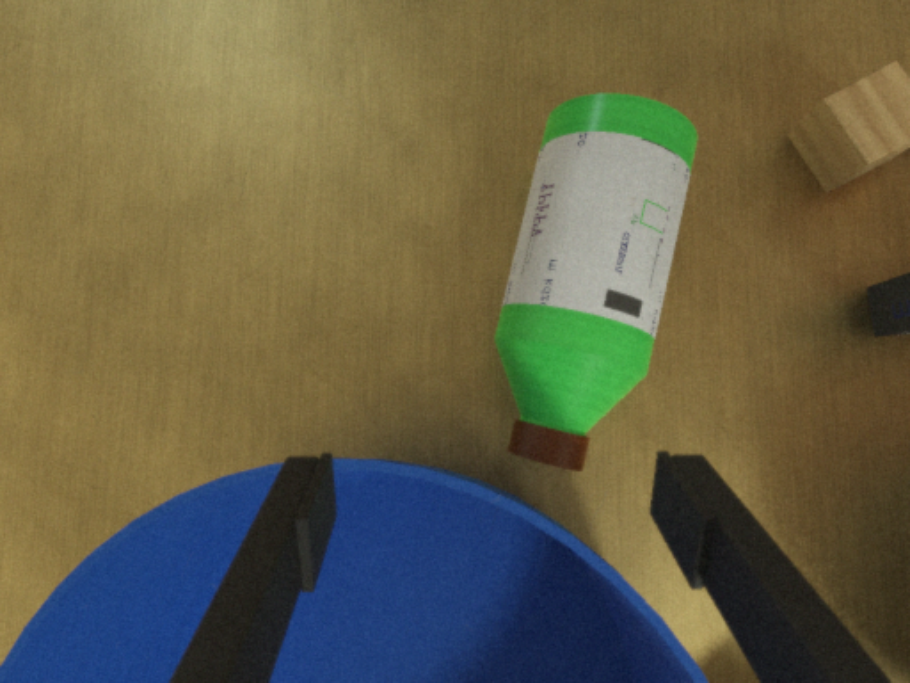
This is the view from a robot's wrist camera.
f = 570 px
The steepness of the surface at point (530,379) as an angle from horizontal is 48 deg.
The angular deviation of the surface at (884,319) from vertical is 0 deg.
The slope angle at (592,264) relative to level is 2 deg.
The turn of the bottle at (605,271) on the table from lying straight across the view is 76 deg.
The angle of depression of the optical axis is 81 deg.
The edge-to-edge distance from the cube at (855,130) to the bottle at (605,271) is 5 centimetres.
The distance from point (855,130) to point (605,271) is 12 centimetres.
